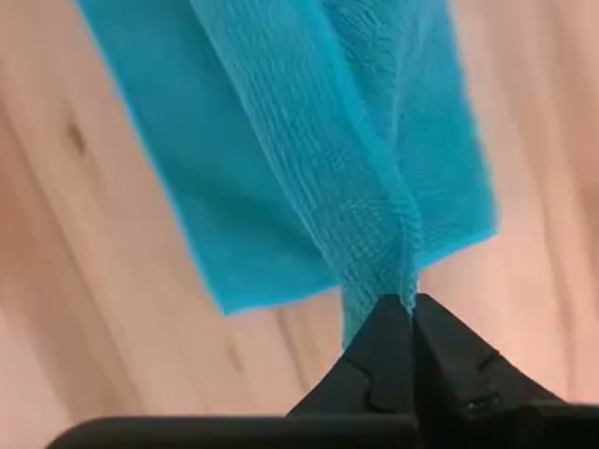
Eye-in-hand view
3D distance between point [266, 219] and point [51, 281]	0.102m
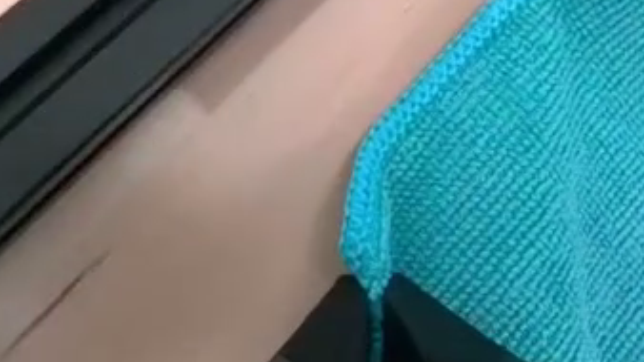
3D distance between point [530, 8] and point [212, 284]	0.081m
